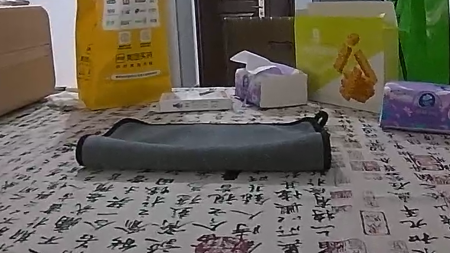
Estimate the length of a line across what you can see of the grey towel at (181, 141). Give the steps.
True size ≈ 29.0 cm
Endpoints: (78, 141), (329, 141)
Apparent size = 329 - 78 = 251 px
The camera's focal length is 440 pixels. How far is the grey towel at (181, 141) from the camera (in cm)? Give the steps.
Distance = focal length × true size / apparent size = 440 × 29.0 / 251 = 50.8 cm
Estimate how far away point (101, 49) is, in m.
0.830
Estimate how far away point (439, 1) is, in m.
0.662
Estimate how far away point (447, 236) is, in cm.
30.5
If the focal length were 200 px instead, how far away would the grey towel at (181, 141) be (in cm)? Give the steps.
Distance = focal length × true size / apparent size = 200 × 29.0 / 251 = 23.1 cm
